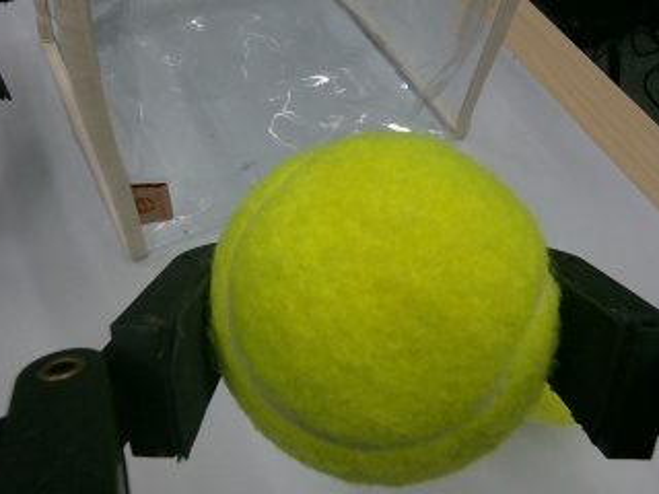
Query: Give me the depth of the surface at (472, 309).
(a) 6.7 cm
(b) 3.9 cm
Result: a
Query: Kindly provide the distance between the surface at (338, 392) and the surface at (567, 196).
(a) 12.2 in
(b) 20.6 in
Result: a
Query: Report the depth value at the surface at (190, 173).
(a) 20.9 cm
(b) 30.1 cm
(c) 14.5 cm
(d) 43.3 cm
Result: b
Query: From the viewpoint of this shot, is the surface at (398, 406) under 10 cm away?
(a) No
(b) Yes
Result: b
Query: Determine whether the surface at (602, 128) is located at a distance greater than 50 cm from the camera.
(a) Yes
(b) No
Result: b
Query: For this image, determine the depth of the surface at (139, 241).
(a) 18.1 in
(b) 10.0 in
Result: b
